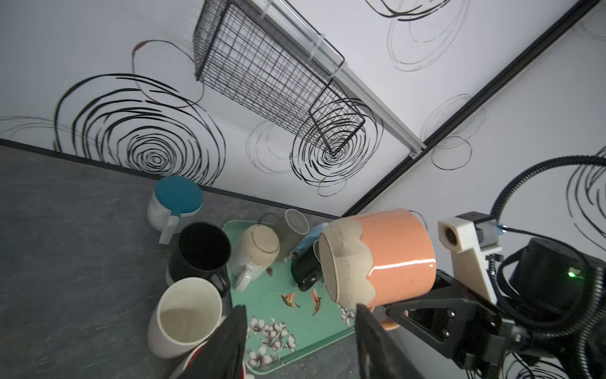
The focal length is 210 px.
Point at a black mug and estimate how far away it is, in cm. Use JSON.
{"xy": [200, 254], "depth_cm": 41.4}
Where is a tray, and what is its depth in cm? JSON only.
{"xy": [316, 330], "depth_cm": 50.3}
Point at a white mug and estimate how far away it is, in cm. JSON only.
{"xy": [257, 249], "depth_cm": 42.6}
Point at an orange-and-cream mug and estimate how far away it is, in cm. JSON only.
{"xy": [377, 257], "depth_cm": 19.1}
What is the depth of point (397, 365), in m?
0.060
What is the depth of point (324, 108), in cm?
56.6
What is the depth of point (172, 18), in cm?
35.4
